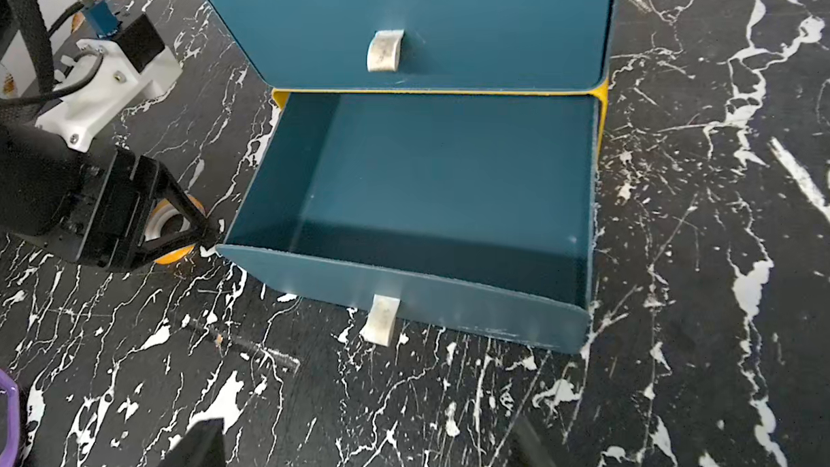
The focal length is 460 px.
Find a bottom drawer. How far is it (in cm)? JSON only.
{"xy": [418, 199], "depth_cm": 29.6}
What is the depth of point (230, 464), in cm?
25.4
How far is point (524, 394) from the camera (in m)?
0.224
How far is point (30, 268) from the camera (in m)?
0.395
